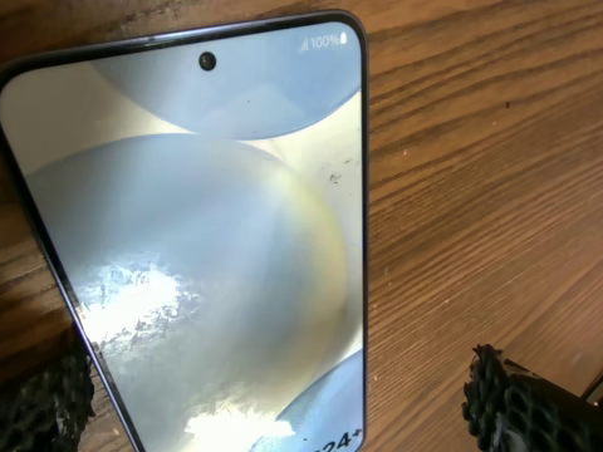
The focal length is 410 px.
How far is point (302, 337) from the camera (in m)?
0.123
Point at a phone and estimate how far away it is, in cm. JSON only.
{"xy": [179, 138], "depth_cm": 8.3}
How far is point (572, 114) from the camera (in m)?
0.160
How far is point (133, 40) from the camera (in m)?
0.075
